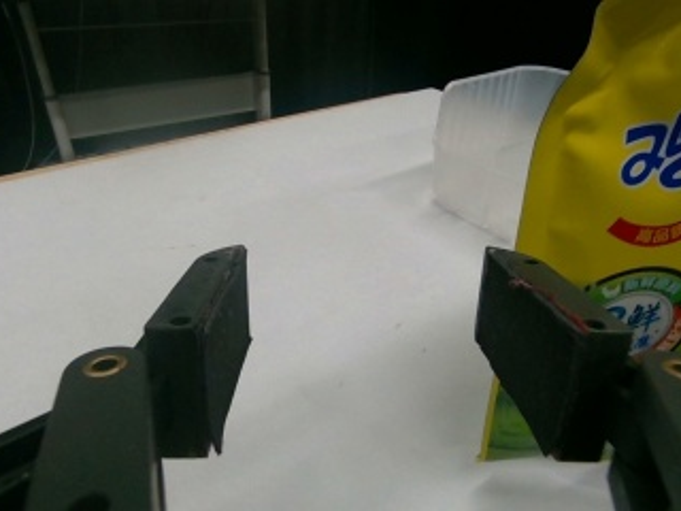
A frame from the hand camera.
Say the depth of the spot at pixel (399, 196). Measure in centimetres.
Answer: 40 cm.
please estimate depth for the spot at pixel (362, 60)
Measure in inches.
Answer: 67 in.
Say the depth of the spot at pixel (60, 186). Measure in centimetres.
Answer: 38 cm.
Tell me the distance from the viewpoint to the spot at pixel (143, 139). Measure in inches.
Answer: 65 in.
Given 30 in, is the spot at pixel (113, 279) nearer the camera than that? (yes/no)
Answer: Yes.
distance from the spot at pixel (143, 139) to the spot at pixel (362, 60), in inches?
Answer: 34 in.
